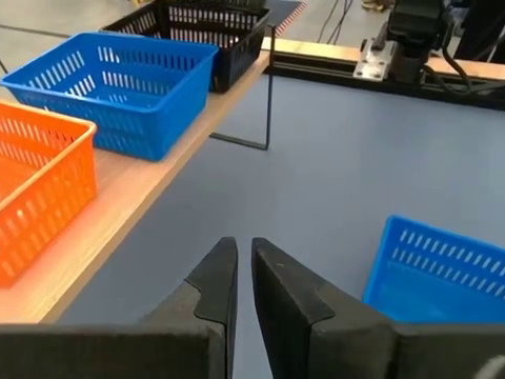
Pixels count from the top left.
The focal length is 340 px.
* **the blue basket @ x=123, y=80 in-plane end effector correction:** 0.101m to the left and 0.045m up
* **the black basket @ x=224, y=25 forward offset from the jaw tips along the gripper's pointing direction:** 0.335m
* **Wrist camera up/down from the gripper's centerline toward the black basket @ x=224, y=25:** Up
